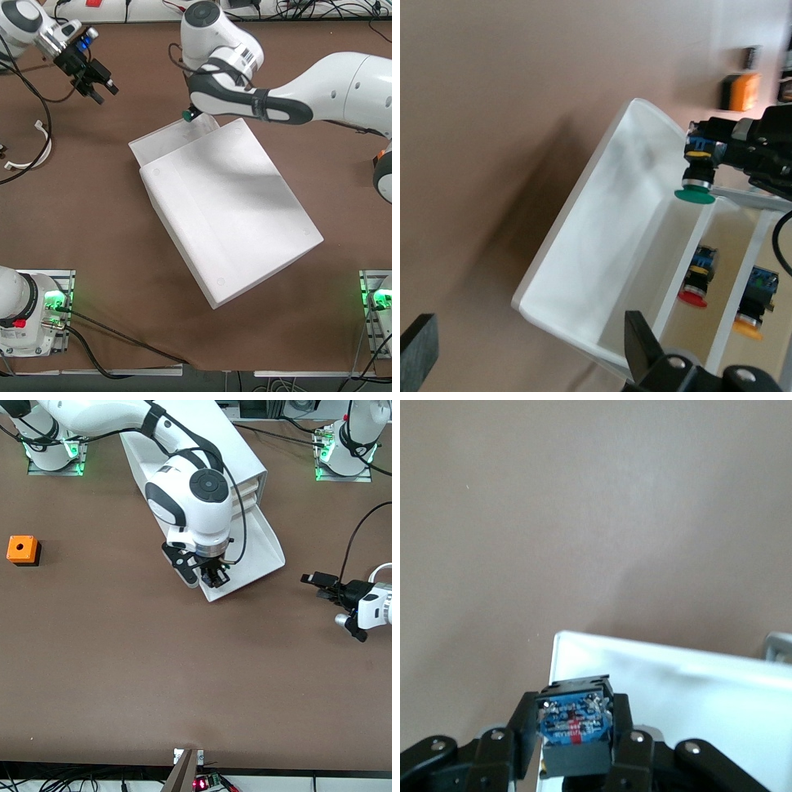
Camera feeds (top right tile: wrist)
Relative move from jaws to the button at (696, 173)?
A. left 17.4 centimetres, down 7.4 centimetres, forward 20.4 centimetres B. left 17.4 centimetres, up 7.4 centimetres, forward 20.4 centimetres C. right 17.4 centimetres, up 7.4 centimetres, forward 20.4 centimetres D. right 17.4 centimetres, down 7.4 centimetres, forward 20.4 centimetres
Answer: C
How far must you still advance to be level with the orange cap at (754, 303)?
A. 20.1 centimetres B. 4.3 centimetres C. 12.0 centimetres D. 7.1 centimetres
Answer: A
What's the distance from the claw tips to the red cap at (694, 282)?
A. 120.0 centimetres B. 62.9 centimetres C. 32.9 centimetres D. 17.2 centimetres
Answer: C
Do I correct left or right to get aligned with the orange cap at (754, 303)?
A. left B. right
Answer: B
